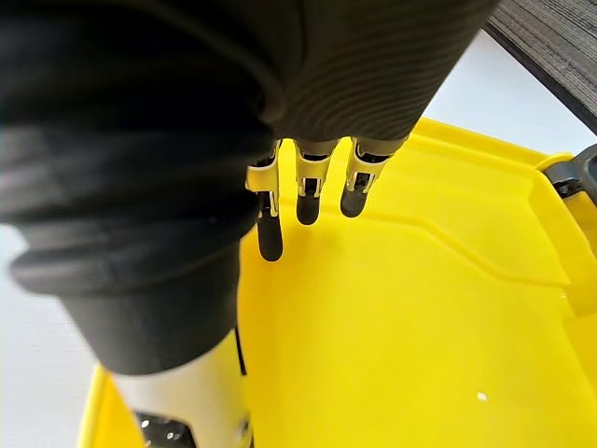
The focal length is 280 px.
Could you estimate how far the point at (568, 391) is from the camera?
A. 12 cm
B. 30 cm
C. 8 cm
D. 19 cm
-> D
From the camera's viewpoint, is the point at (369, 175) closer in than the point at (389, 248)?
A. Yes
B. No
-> A
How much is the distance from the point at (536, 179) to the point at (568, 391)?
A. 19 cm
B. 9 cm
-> A
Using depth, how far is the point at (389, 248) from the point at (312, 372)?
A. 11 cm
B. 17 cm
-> A
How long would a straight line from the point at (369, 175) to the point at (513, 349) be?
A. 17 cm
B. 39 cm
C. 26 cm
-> A
